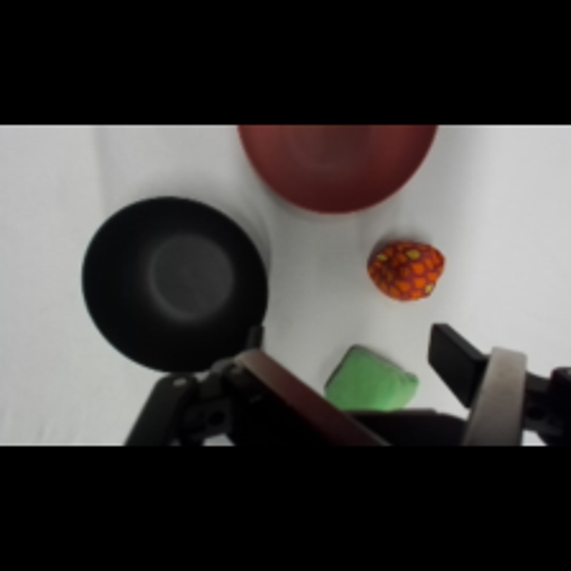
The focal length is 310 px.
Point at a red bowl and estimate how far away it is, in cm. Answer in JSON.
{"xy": [337, 164], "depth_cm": 32.2}
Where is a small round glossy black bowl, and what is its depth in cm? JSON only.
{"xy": [174, 281], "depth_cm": 35.0}
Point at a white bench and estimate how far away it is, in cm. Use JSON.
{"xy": [52, 256], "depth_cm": 34.3}
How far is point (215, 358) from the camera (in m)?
0.321
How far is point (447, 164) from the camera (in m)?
0.328
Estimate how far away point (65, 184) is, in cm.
32.6
